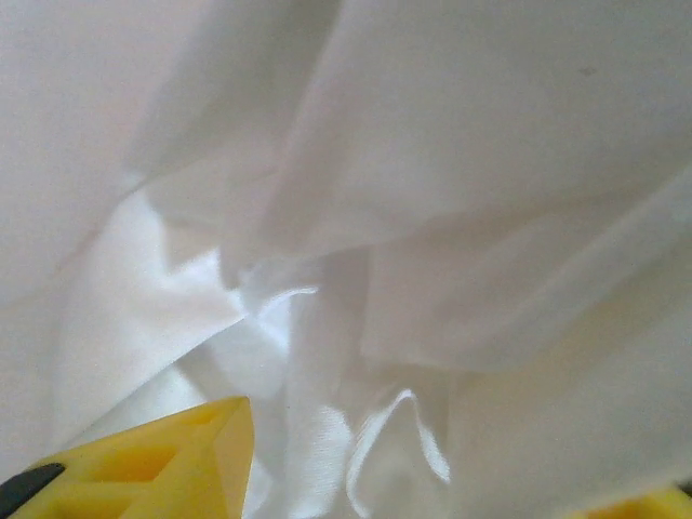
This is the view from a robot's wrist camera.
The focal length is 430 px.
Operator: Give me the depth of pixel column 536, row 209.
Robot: About 223 mm
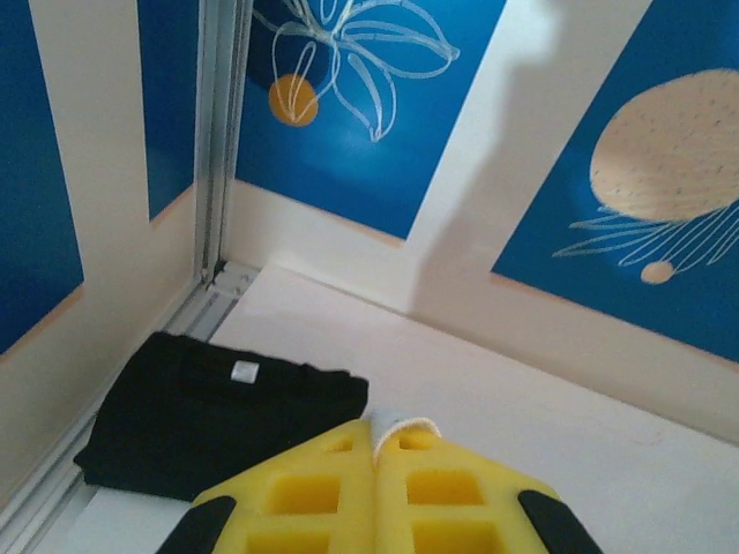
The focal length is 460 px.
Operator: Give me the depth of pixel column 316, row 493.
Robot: About 74 mm
